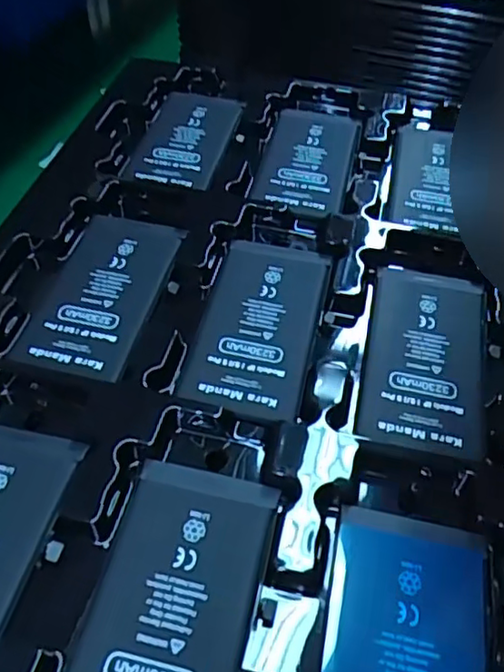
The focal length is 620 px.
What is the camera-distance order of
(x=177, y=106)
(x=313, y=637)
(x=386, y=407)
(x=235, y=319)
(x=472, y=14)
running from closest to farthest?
(x=313, y=637) → (x=386, y=407) → (x=235, y=319) → (x=177, y=106) → (x=472, y=14)

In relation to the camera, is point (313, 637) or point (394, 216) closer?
point (313, 637)

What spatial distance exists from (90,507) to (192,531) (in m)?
0.031

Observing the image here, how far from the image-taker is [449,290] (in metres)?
0.249

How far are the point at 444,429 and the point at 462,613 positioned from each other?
0.059 meters

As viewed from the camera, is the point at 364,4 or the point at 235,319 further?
the point at 364,4

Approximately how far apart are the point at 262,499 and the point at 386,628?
1.94 inches

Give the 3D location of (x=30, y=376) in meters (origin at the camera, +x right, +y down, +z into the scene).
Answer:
(-0.076, 0.014, 0.213)

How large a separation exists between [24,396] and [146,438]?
47 mm

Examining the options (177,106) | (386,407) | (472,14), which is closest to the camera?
(386,407)

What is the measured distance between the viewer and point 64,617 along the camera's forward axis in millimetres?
170

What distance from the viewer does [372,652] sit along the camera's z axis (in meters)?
0.163

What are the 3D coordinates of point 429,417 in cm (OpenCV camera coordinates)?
(6.0, 2.8, 21.1)

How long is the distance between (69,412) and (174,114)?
7.39 inches

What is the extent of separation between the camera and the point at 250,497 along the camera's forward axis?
0.624 feet

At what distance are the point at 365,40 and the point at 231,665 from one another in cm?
37.7

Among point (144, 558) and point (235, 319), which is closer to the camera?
point (144, 558)

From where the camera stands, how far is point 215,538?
0.596 ft

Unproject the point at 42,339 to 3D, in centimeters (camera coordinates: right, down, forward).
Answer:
(-7.7, 0.1, 22.7)

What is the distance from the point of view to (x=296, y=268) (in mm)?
255

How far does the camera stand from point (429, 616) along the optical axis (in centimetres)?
17.0

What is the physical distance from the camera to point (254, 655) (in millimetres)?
164

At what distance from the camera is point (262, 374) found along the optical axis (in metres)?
0.220
